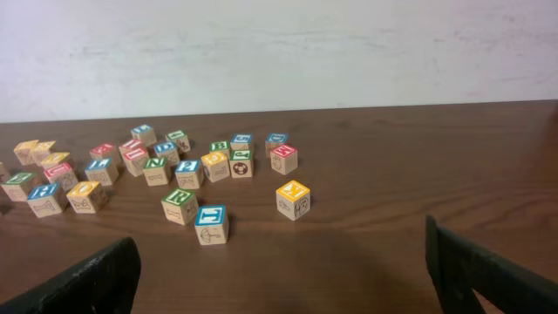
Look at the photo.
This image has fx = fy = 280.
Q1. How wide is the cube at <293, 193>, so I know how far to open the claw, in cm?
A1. 4.0 cm

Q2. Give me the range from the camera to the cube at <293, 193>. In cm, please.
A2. 33.3 cm

